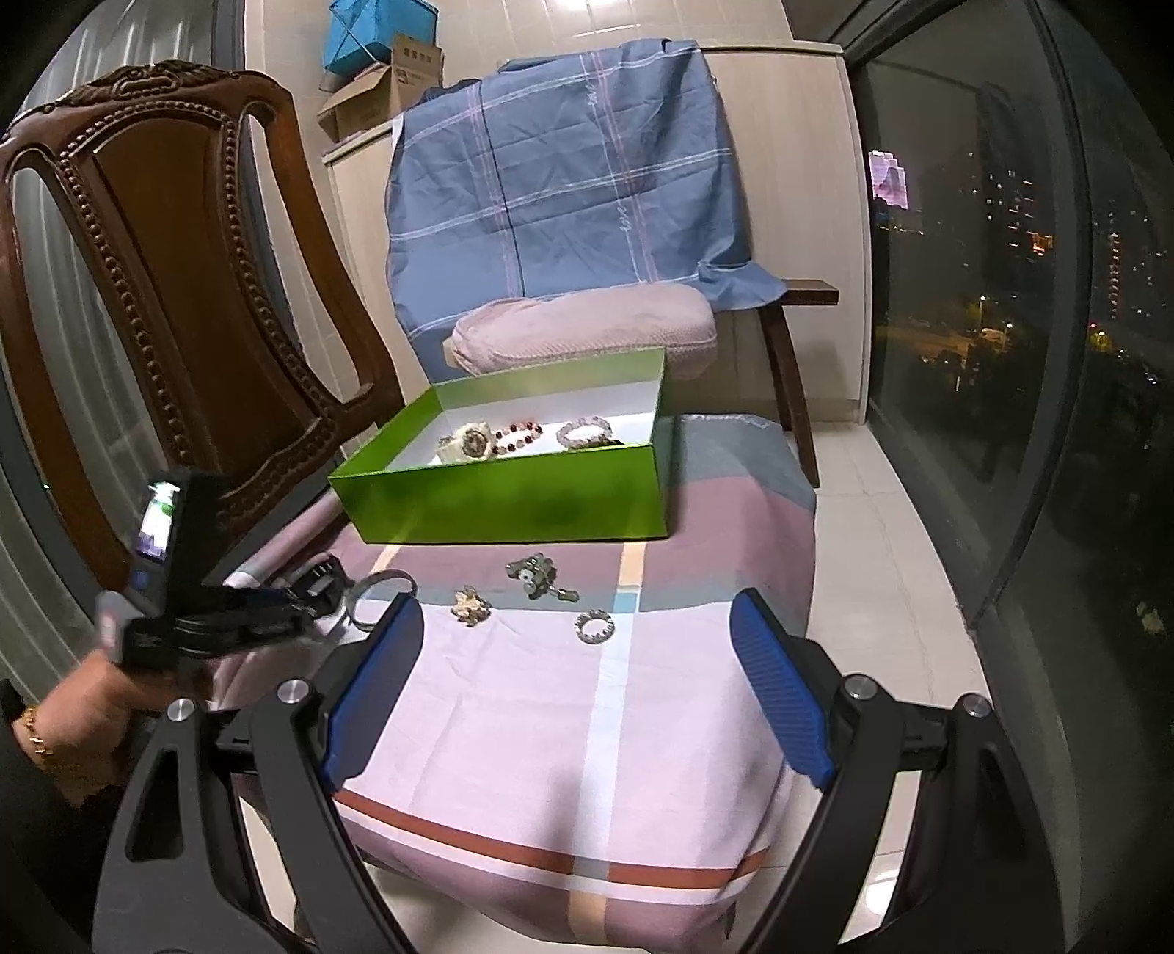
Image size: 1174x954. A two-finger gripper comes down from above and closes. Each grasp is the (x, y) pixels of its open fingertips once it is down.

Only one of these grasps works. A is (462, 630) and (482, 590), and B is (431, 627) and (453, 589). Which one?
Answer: A

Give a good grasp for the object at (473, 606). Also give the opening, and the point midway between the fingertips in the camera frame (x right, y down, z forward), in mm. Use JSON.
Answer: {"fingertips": [[459, 633], [484, 589]], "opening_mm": 39, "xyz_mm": [-69, 85, 279]}

